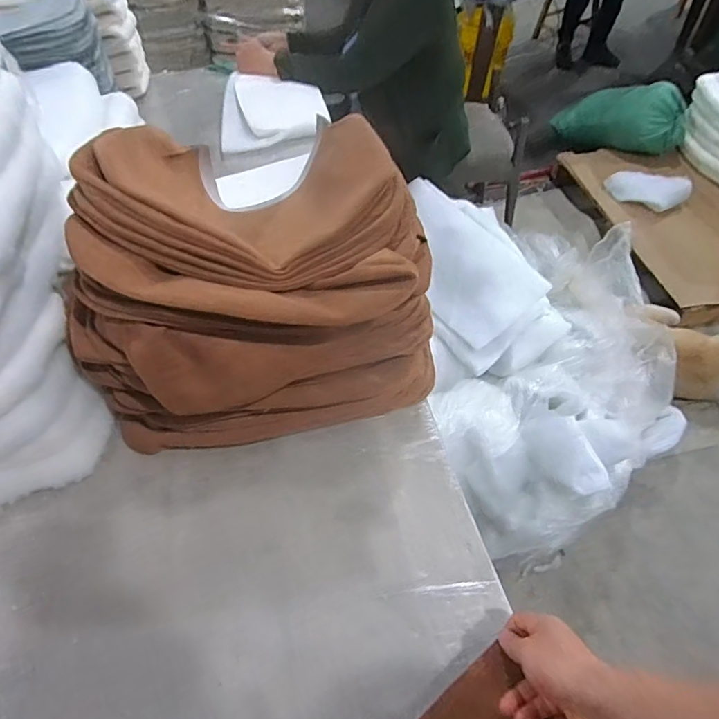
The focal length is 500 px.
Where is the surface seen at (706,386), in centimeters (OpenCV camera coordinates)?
(105.8, 8.2, 155.0)

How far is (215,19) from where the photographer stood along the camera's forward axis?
221.9 centimetres

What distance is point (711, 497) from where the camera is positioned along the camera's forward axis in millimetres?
1434

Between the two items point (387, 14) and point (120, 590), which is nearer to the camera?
point (120, 590)

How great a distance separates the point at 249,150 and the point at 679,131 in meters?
1.939

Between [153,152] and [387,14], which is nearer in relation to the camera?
[153,152]

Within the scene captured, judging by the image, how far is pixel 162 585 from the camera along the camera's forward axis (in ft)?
2.150

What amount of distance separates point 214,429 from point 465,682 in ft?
1.493

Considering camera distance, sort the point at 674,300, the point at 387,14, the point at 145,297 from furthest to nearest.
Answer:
the point at 674,300 → the point at 387,14 → the point at 145,297

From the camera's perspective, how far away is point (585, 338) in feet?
4.599

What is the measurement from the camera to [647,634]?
4.065 feet

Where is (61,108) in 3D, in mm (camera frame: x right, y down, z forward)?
(-617, -518, 1026)

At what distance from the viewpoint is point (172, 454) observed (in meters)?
0.779

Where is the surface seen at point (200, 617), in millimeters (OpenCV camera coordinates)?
(-200, 324, 631)

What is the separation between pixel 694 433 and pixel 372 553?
1.351 metres

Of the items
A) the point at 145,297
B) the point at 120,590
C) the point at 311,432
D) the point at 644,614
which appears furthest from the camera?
the point at 644,614

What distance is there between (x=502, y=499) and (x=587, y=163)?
1776mm

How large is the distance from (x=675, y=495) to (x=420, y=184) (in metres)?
1.152

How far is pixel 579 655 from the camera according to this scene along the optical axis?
477 millimetres

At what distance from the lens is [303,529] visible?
690 mm

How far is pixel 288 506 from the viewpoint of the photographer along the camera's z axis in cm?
71.3

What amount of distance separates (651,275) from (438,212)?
1021 millimetres
